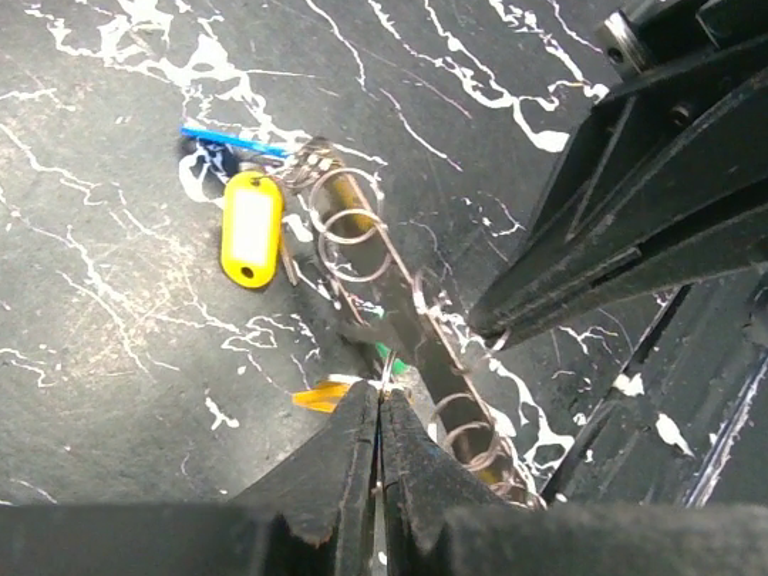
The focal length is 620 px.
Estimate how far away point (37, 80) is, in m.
0.24
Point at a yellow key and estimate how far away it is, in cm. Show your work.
Pixel: (253, 196)
Endpoints: (247, 286), (255, 172)
Size in pixels = sqrt((255 - 247)^2 + (286 - 172)^2) = 114 px
Actual size ≈ 4.7 cm
Depth = focal length * actual size / size in pixels = 620 * 4.7 / 114 = 25.6 cm
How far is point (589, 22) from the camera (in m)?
0.35
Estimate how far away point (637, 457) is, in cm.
31.1
